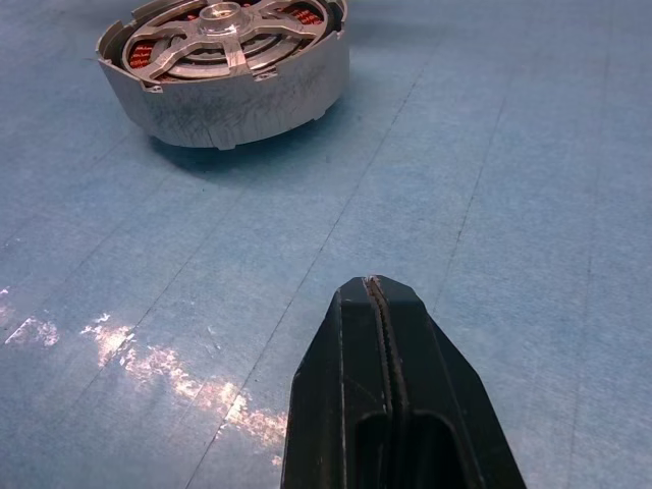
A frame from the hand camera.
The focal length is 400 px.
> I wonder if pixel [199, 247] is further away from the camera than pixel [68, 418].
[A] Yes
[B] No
[A] Yes
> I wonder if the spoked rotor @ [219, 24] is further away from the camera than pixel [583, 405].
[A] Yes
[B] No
[A] Yes
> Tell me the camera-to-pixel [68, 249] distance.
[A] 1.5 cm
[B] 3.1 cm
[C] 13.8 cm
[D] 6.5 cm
[C] 13.8 cm
